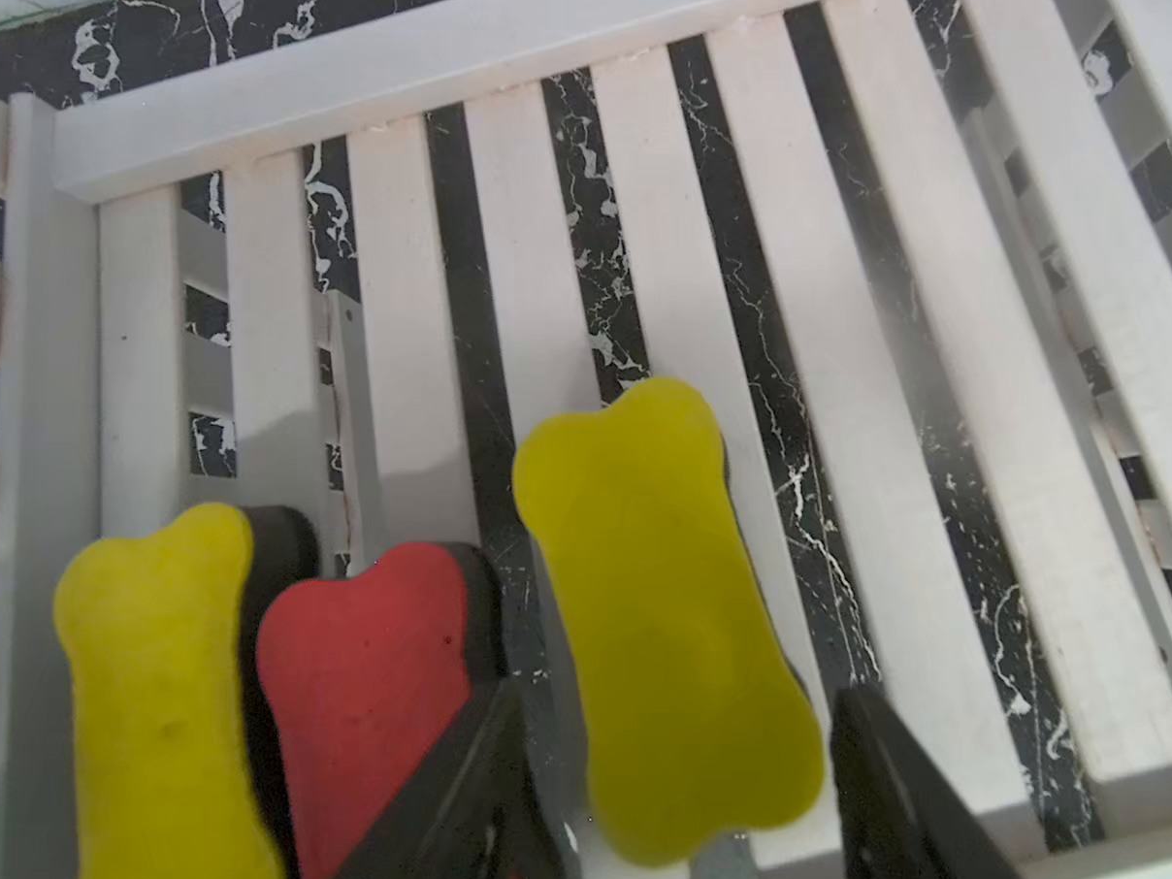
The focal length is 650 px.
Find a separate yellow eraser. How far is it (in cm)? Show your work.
Location: (667, 629)
Endpoints: (572, 651), (759, 588)
Size in the image = sqrt((759 - 572)**2 + (651 - 588)**2) = 197 px
Real size ~ 3.3 cm
Distance from the camera = focal length * real size / size in the image = 650 * 3.3 / 197 = 10.9 cm
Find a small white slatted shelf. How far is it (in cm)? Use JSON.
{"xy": [574, 0], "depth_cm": 15.3}
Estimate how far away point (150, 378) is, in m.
0.148
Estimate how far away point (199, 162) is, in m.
0.154
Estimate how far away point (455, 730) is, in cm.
8.3
